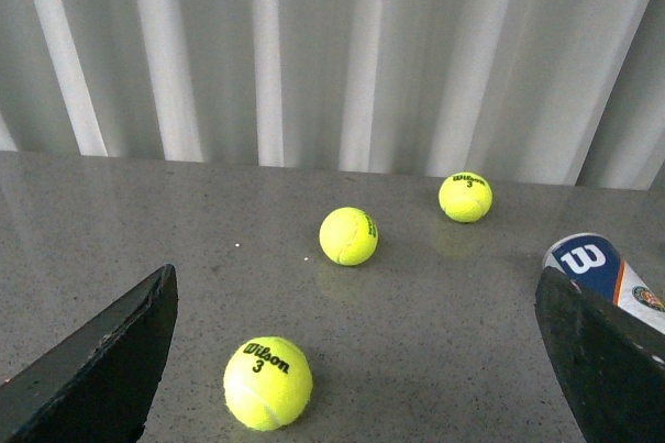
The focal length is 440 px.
To aim directly at the yellow tennis ball located at (267, 380), the end effector must shift, in its own camera frame, down.
To line the gripper up with the yellow tennis ball located at (267, 380), it needs to move 42 mm to the left.
The axial distance from the jaws to the yellow tennis ball located at (267, 380) is 132 mm.
